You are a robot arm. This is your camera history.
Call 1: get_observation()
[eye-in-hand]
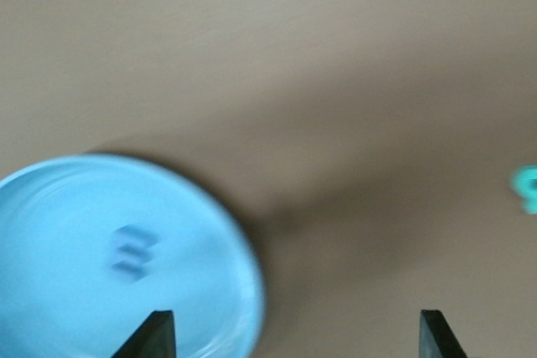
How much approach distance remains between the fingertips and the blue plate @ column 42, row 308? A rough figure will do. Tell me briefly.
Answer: 12 centimetres.
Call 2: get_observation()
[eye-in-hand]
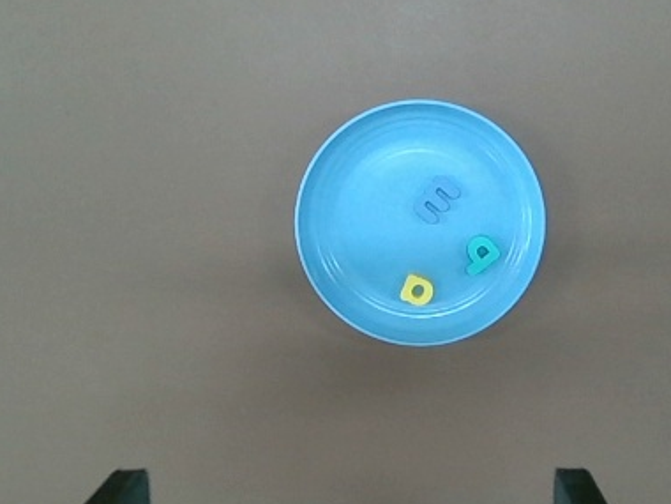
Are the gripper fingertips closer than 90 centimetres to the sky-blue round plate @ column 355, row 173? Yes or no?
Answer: Yes.
